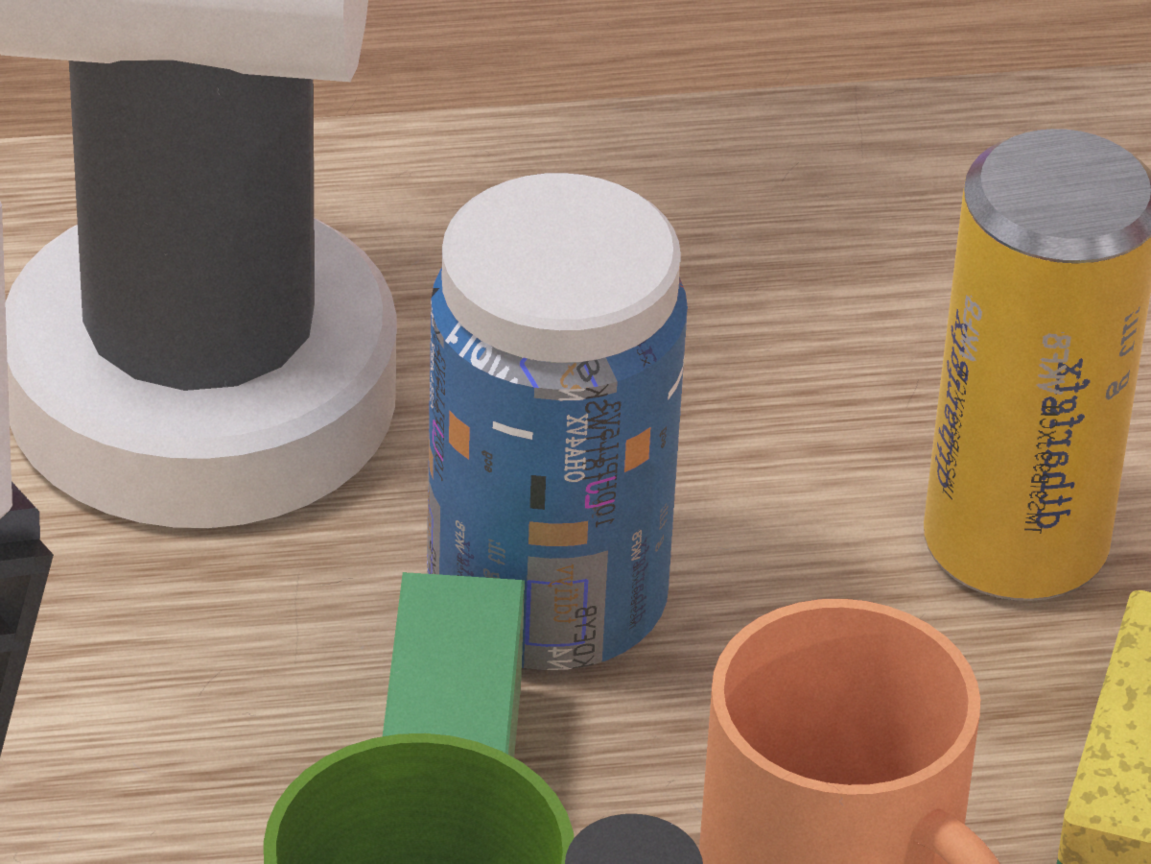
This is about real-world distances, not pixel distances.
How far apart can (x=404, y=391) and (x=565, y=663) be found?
12.6 centimetres

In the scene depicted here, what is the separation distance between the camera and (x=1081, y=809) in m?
1.20

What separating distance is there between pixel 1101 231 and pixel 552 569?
0.562ft

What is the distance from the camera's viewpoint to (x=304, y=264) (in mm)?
1288

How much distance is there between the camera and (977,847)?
3.643 ft

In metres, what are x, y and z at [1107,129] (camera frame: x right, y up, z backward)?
(0.167, 0.095, -1.445)

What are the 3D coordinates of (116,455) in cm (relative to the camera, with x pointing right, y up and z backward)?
(-12.8, -0.7, -128.2)

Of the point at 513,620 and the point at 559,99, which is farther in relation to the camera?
the point at 559,99

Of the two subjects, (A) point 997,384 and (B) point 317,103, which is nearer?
(A) point 997,384

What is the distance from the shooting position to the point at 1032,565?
4.188 feet

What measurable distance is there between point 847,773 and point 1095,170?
0.17 m

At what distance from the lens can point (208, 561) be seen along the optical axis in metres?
1.29

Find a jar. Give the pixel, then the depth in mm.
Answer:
(558, 409), 1191 mm

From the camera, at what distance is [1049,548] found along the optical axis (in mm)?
1273

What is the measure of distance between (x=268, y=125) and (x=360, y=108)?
1322mm

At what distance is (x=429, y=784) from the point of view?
110.6 centimetres

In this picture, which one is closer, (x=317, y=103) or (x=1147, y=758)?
(x=1147, y=758)

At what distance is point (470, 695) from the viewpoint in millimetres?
1199
